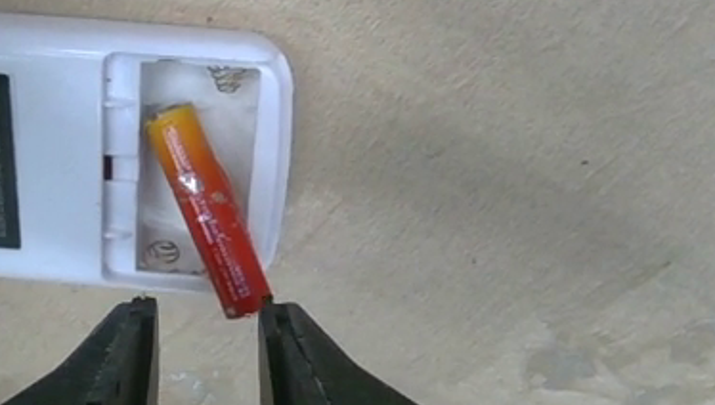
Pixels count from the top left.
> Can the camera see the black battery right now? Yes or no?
no
